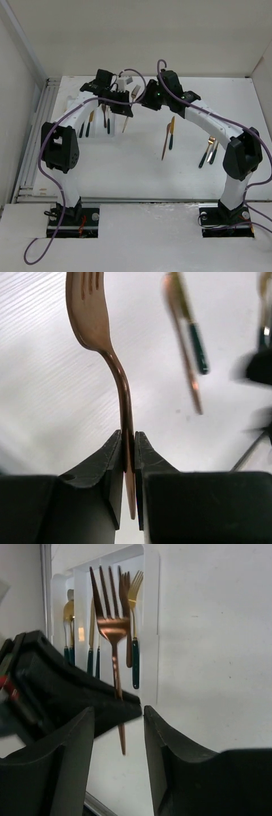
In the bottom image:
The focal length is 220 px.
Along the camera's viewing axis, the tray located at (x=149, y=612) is 0.36 m out.
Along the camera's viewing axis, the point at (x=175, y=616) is 0.34 m out.
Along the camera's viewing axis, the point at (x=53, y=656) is 0.18 m out.
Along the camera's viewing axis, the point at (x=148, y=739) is 0.11 m out.
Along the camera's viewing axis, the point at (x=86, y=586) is 0.46 m out.
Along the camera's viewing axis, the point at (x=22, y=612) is 0.66 m out.
